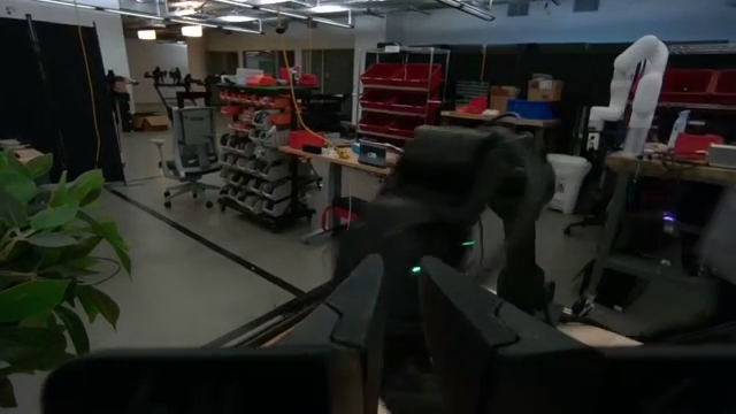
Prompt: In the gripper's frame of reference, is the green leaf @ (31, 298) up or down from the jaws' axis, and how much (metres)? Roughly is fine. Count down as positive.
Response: 0.07

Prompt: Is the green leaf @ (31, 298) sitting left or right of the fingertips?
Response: left

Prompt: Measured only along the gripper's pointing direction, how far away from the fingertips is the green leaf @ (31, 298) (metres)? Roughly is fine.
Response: 0.09

